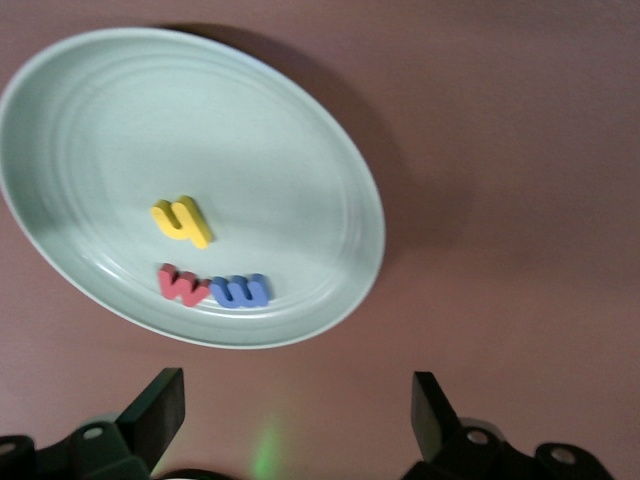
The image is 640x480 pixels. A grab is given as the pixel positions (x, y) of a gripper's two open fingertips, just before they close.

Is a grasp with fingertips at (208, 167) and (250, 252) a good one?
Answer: No

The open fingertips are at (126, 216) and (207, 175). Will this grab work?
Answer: No

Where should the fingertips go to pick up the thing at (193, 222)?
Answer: [[151, 227], [219, 215]]

